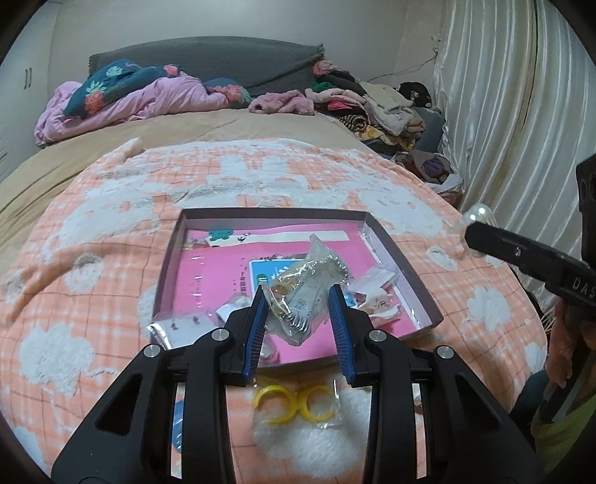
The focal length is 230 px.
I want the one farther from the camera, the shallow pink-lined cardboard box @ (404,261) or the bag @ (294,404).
The shallow pink-lined cardboard box.

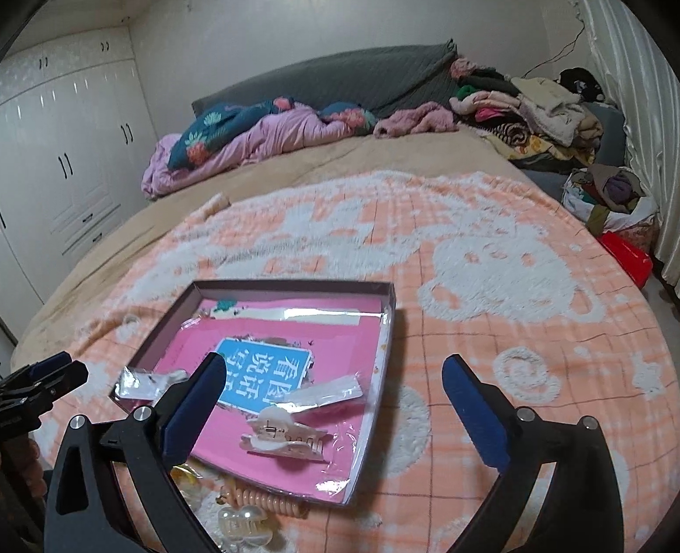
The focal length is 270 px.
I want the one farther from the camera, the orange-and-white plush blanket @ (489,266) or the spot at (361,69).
The spot at (361,69).

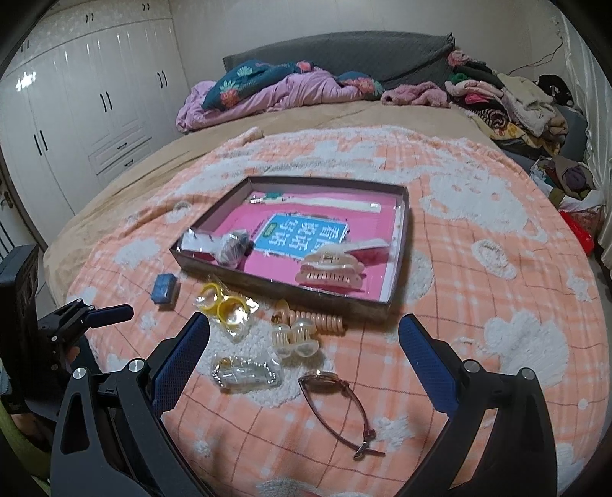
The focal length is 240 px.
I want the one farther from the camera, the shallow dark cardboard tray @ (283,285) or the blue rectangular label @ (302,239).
The blue rectangular label.

